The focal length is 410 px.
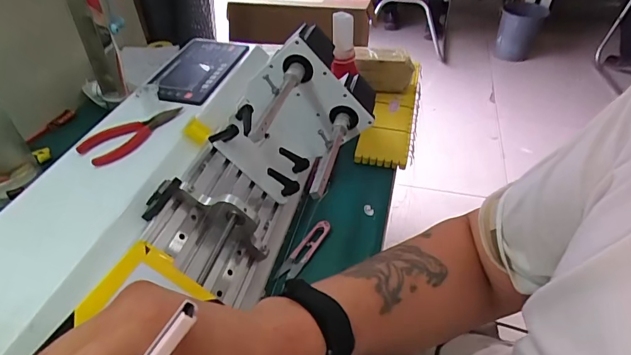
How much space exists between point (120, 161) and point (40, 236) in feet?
0.38

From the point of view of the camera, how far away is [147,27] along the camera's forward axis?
0.99 m

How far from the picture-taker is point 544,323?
281 mm

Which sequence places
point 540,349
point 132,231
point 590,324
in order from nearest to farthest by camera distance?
point 590,324, point 540,349, point 132,231

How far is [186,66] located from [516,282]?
50.7 cm

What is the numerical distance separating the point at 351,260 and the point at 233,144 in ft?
0.66

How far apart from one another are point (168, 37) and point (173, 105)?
544mm

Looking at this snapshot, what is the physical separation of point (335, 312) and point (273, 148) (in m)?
0.28

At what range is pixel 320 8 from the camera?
1064 mm

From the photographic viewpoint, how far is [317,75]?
49.8 cm

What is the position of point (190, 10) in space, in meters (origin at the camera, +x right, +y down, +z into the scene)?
(-0.323, -0.431, 1.074)

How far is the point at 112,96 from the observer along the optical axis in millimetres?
634

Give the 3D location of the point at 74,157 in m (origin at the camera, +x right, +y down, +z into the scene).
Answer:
(-0.261, -0.021, 0.449)

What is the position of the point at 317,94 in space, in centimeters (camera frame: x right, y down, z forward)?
(0.2, -10.3, 51.3)

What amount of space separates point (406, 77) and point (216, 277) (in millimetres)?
550

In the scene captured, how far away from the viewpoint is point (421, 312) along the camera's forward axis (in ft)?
1.08

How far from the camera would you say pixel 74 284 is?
13.47 inches

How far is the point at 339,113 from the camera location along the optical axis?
52.4 centimetres

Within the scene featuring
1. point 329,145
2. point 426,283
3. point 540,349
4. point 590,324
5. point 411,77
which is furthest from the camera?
point 411,77

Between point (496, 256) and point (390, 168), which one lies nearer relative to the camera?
point (496, 256)

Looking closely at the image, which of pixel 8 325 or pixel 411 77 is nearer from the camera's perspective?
pixel 8 325

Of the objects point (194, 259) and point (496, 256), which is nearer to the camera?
point (496, 256)

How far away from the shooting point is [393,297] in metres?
0.32
